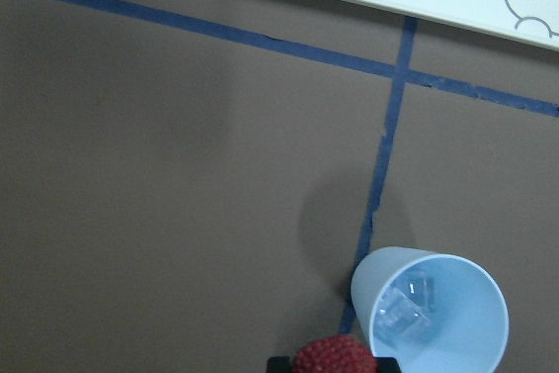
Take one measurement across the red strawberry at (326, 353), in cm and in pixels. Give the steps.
Physical size ≈ 2.4 cm
Edge pixels: (296, 353), (370, 353)
Apparent size = 370 - 296 = 74 px
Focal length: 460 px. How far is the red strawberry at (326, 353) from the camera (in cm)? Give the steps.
Distance from the camera = focal length * physical size / apparent size = 460 * 2.4 / 74 = 14.9 cm
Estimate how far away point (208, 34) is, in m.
0.313
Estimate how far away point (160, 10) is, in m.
0.310
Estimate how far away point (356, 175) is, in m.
0.321
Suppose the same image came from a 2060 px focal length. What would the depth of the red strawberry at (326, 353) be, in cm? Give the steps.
Distance from the camera = focal length * physical size / apparent size = 2060 * 2.4 / 74 = 66.8 cm
